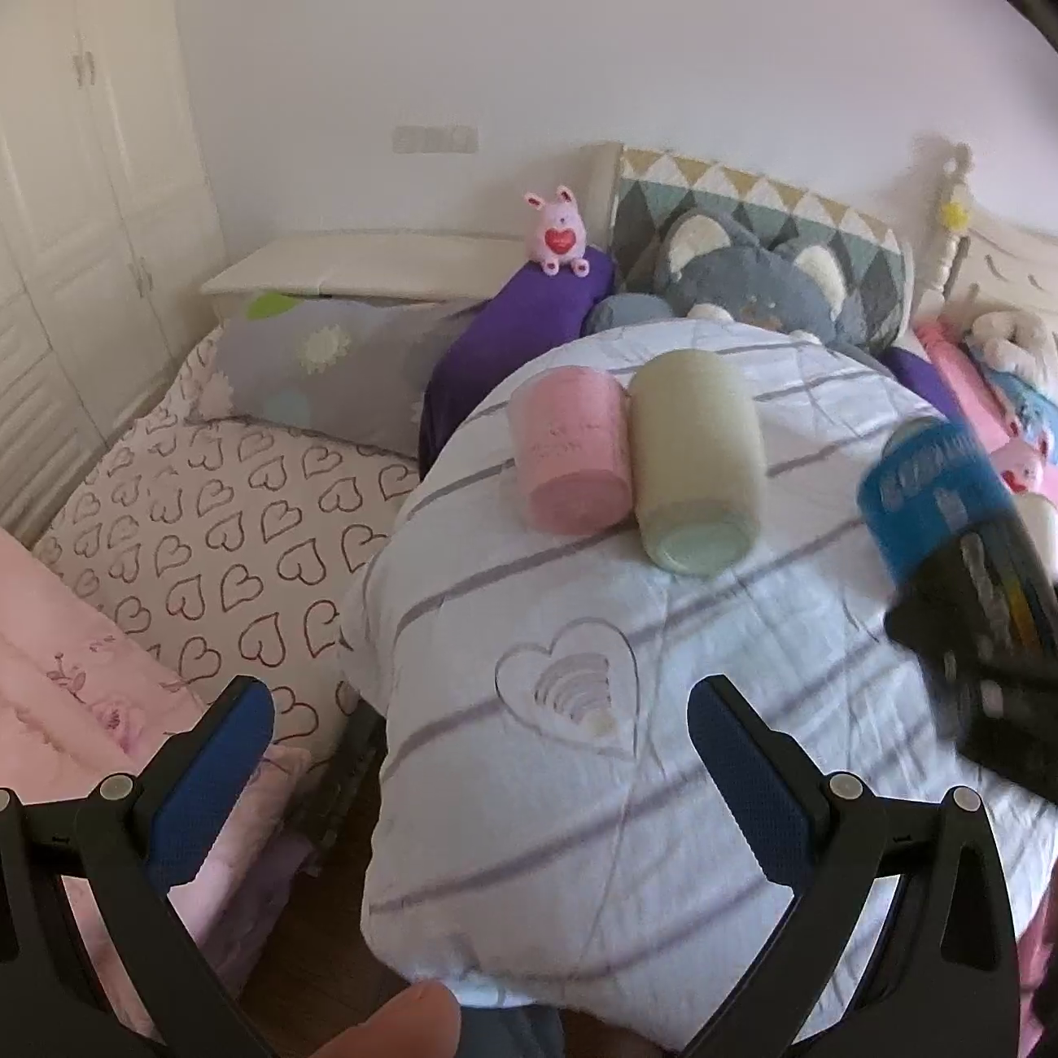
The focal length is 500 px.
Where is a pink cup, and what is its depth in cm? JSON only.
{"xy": [568, 458], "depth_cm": 22.9}
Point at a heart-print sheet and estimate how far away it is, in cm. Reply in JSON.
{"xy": [229, 529], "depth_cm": 84.4}
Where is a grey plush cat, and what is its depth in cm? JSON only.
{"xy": [755, 275], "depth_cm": 71.6}
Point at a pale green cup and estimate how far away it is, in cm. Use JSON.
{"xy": [697, 458], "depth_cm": 21.5}
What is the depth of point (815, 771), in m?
0.07
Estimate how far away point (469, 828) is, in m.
0.18
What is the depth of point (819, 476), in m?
0.29
